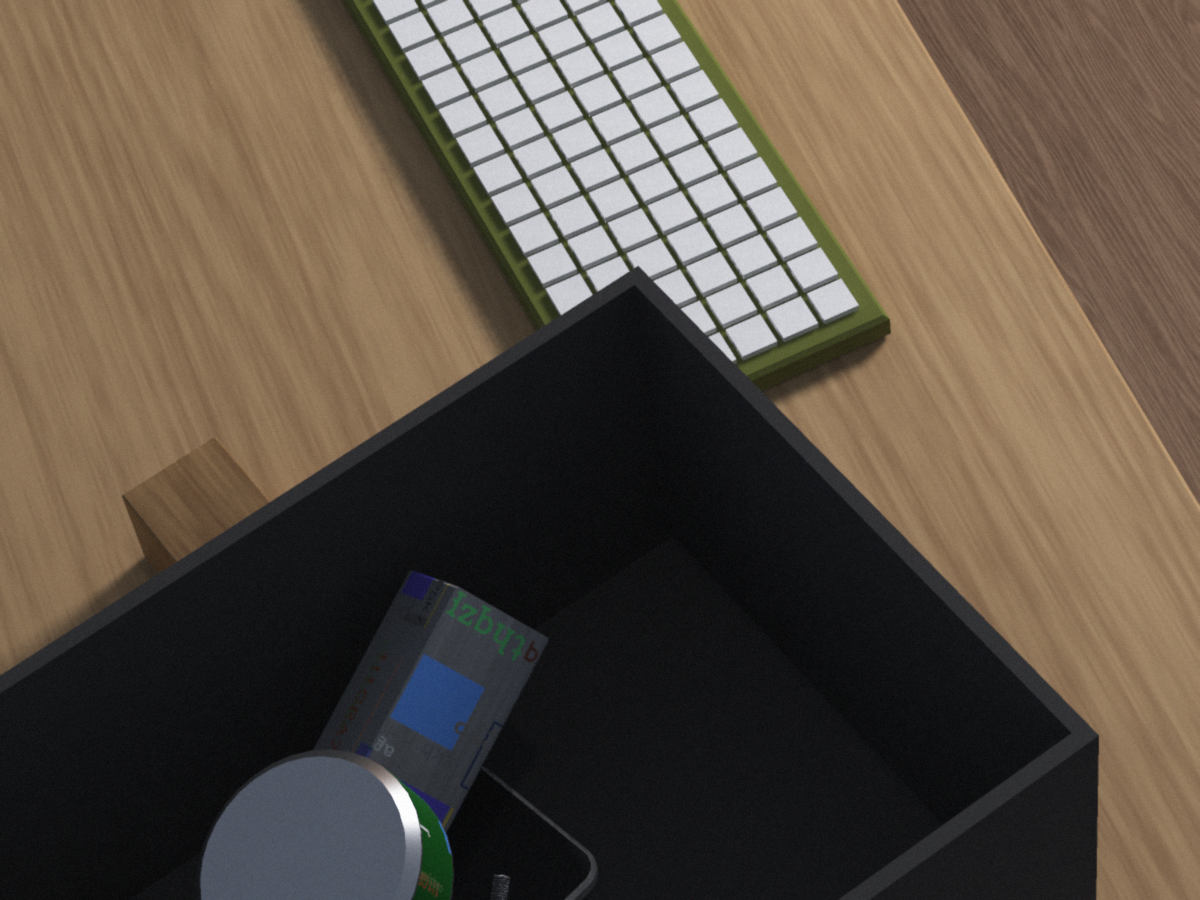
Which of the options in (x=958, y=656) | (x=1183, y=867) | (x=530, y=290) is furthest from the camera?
(x=530, y=290)

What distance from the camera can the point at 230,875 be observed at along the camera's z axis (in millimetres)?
1237

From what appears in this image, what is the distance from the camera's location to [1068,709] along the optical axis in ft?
3.984

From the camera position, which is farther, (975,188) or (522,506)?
(975,188)

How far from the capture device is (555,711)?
143.0cm

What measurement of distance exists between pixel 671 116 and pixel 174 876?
0.408 metres

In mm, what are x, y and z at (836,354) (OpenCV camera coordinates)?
(99, -40, 1515)

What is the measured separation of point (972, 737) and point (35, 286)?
50.8 cm

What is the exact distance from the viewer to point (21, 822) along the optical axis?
4.338 feet

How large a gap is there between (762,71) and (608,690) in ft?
1.070

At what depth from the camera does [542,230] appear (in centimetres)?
155.2

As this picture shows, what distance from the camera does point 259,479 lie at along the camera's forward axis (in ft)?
4.966

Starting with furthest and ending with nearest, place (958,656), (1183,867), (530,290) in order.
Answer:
(530,290)
(1183,867)
(958,656)

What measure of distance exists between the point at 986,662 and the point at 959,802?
0.410 ft

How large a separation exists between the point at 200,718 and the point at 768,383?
29.9 cm

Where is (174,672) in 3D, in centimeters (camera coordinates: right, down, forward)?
(-15.5, 8.1, 131.9)

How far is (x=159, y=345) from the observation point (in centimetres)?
156.0

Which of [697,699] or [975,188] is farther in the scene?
[975,188]

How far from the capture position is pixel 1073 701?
1.412 metres

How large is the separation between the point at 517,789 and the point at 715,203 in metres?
0.287

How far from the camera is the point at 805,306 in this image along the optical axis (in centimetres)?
151.5

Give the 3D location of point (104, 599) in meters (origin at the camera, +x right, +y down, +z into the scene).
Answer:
(-0.203, 0.061, 1.487)
